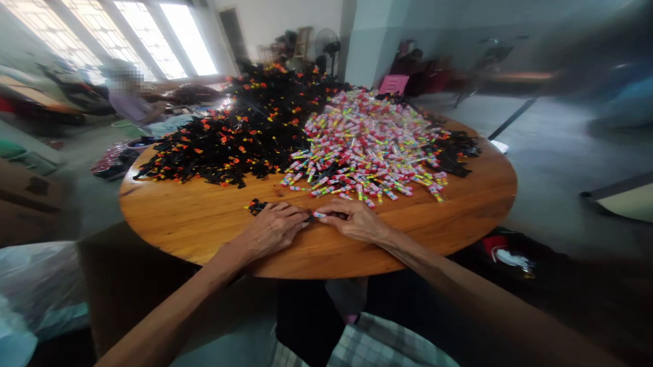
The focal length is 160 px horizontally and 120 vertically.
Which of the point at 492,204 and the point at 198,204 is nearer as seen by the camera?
the point at 198,204

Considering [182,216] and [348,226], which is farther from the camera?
[182,216]

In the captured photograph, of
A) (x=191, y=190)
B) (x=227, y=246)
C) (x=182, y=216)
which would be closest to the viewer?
(x=227, y=246)

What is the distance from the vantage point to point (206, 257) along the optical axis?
262 mm

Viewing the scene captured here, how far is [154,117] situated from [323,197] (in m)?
2.181

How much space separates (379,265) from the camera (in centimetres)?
27.2

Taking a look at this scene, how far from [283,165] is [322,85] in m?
0.390

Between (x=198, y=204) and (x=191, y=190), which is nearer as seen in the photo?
(x=198, y=204)

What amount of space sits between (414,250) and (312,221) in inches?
6.59

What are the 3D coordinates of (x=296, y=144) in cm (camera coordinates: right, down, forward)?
(-8.5, -14.3, 44.1)

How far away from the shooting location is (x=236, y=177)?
413mm

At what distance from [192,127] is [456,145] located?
2.875ft

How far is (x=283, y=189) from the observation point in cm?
39.9

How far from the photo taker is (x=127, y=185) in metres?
0.393

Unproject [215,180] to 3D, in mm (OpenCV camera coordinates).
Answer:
(-308, -10, 409)

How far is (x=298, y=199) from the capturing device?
376 millimetres

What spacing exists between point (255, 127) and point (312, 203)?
29.5cm

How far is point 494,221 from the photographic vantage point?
0.357 m

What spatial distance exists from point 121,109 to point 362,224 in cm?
242.2

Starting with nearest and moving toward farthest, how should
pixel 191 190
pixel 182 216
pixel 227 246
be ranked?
pixel 227 246
pixel 182 216
pixel 191 190

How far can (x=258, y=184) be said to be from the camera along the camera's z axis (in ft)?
1.364

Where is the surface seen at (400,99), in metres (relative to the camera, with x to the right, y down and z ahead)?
(0.272, -0.420, 0.655)

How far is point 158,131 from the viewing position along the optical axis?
1.188 m
